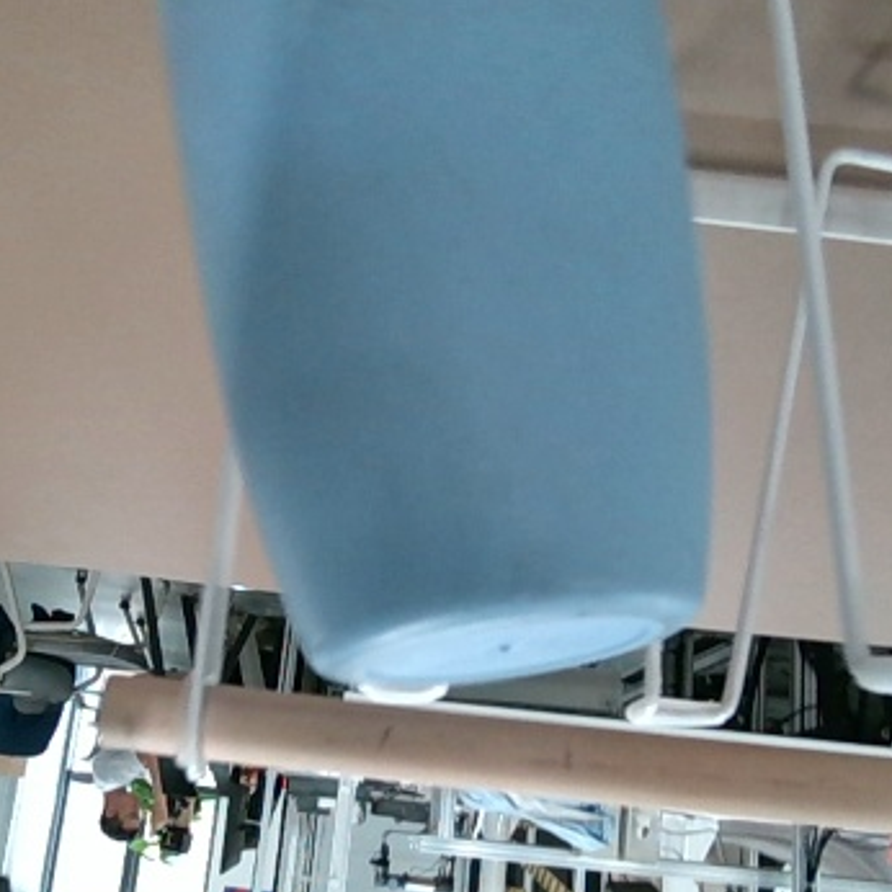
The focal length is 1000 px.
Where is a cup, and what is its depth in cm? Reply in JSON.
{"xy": [439, 295], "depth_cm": 11.6}
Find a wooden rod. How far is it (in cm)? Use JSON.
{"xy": [645, 761], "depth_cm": 17.4}
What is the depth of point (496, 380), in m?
0.114
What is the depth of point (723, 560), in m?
0.658
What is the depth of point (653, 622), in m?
0.121
